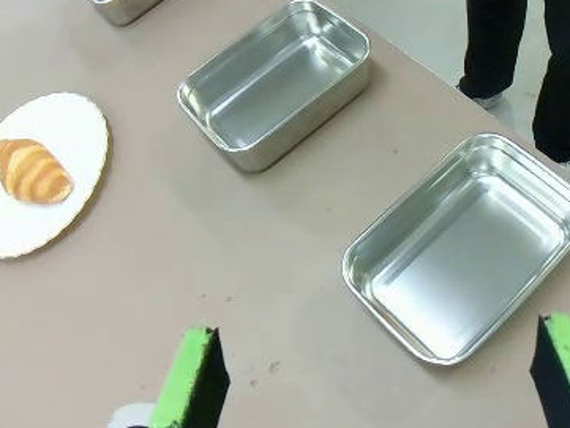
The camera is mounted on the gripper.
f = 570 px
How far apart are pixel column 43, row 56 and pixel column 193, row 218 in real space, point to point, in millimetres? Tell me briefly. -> 399 millimeters
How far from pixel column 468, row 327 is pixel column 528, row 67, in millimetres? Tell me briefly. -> Roughly 1349 millimeters.
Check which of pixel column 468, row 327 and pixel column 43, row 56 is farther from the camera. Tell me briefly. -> Pixel column 43, row 56, by depth.
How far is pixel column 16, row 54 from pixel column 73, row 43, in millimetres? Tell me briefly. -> ~113 millimeters
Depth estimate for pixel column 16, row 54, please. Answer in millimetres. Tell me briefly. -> 779 millimeters.
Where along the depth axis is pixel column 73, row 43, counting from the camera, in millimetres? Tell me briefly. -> Roughly 747 millimeters.
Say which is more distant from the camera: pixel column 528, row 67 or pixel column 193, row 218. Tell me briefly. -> Probably pixel column 528, row 67.
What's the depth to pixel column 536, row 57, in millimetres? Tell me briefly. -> I'd estimate 1555 millimeters.
